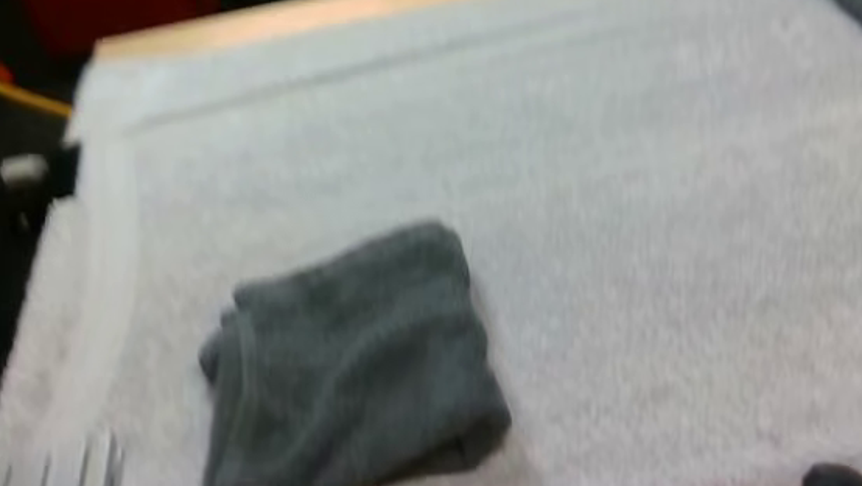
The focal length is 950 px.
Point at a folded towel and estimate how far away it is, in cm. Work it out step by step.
Location: (353, 371)
Endpoints: (211, 431), (484, 332)
Size in pixels = sqrt((484 - 211)^2 + (431 - 332)^2) = 290 px
Actual size: about 13.6 cm
Distance from the camera = focal length * actual size / size in pixels = 950 * 13.6 / 290 = 44.6 cm
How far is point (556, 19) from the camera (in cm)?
68.0
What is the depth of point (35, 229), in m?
0.610
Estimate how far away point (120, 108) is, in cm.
68.5
